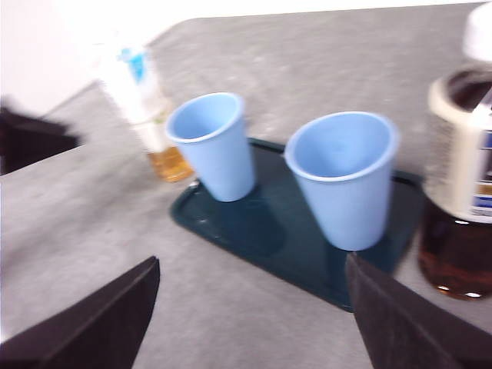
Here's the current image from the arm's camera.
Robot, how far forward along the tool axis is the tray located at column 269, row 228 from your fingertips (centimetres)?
22.1 centimetres

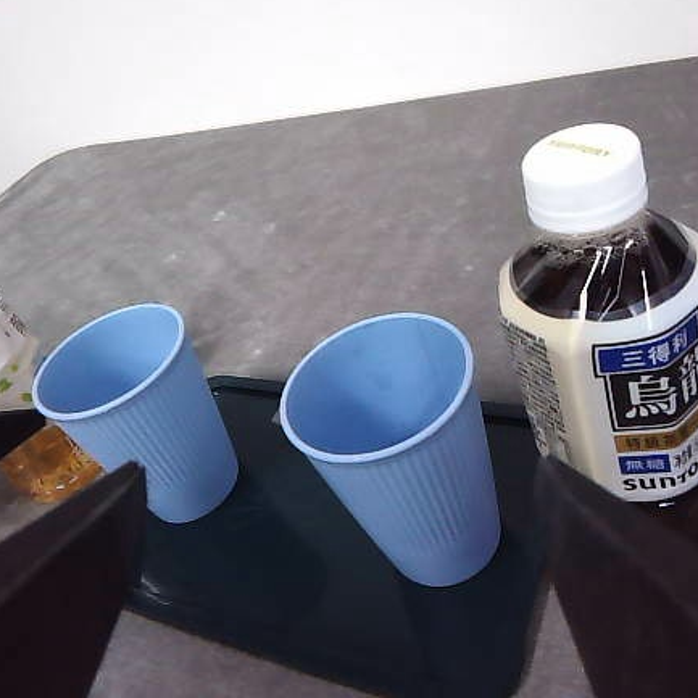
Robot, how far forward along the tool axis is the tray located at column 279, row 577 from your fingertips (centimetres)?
18.6 centimetres

